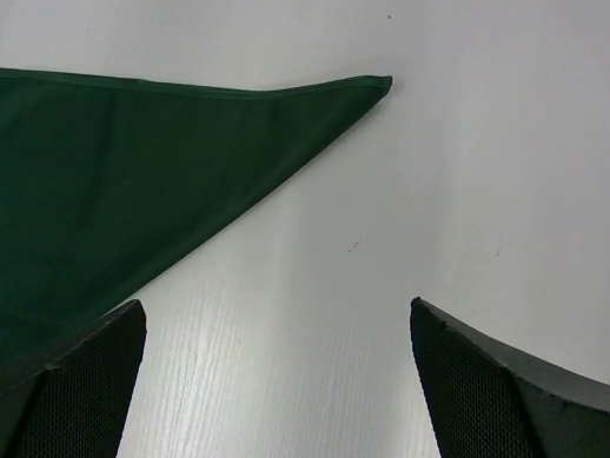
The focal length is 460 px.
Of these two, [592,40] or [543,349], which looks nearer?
[543,349]

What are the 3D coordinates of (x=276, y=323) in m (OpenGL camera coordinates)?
(-0.024, -0.076, -0.371)

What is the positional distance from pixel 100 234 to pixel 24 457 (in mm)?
358

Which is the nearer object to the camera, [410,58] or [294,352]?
[294,352]

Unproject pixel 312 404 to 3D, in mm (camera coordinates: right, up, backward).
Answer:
(6, -136, -356)

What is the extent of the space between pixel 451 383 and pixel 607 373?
0.956ft

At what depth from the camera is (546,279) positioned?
34.9cm

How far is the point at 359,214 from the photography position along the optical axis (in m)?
0.38

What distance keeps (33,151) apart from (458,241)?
1.307 ft

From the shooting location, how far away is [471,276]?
357mm

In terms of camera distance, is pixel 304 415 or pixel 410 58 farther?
pixel 410 58

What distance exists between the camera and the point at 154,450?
36.6cm

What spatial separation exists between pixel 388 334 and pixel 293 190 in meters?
0.14

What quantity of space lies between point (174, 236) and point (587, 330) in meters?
0.33

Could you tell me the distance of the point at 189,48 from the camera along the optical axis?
42.9 centimetres

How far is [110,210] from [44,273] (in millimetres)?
85

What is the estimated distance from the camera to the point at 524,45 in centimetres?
38.4

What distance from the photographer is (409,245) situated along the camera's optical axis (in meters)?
0.37

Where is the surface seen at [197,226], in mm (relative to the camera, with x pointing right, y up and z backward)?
(-93, 2, -393)

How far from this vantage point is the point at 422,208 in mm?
372

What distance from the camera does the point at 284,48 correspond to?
0.41 meters
